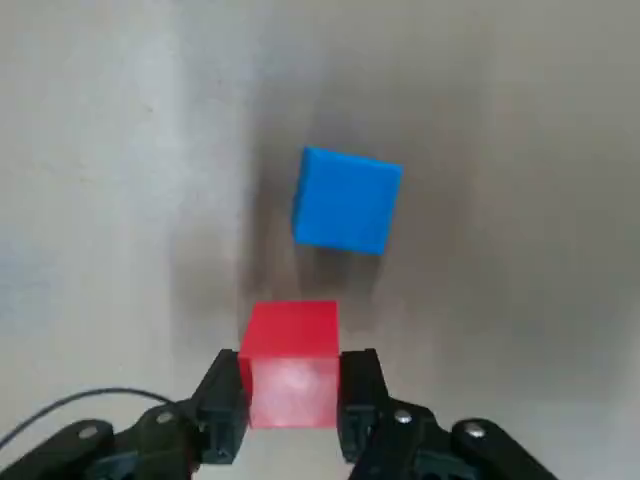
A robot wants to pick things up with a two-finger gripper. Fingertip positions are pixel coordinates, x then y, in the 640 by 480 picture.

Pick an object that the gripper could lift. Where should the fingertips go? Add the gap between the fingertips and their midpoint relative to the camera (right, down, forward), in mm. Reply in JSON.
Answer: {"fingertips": [[271, 182], [399, 206]], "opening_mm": 57, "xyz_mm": [6, -22, 168]}

